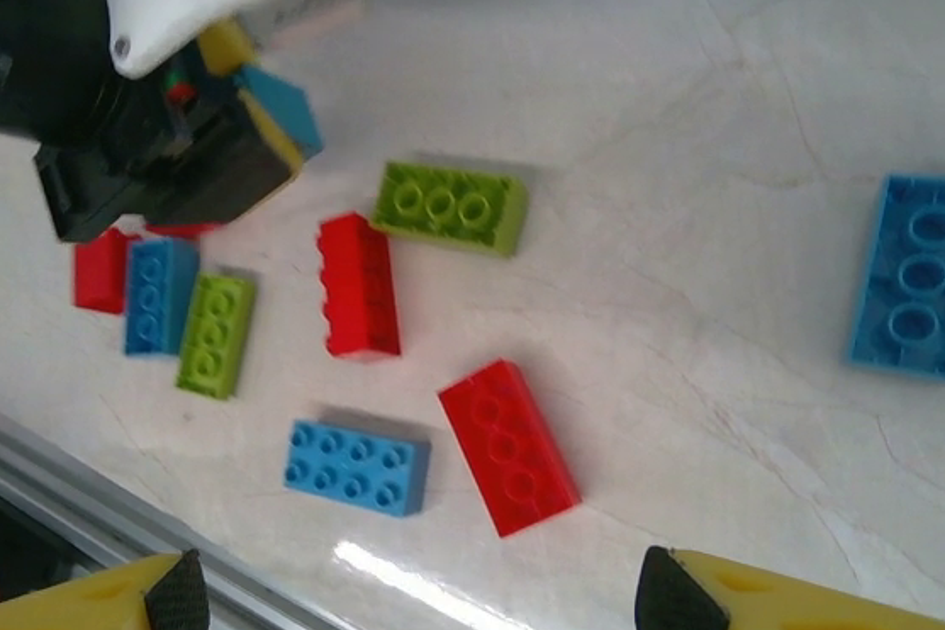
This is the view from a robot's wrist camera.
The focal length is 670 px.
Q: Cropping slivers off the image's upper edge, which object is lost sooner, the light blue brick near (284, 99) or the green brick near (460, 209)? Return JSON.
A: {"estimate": "the light blue brick"}
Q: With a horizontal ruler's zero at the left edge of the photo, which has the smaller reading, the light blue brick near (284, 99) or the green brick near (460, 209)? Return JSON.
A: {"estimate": "the light blue brick"}
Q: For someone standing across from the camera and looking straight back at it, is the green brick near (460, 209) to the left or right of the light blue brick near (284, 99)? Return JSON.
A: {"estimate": "left"}
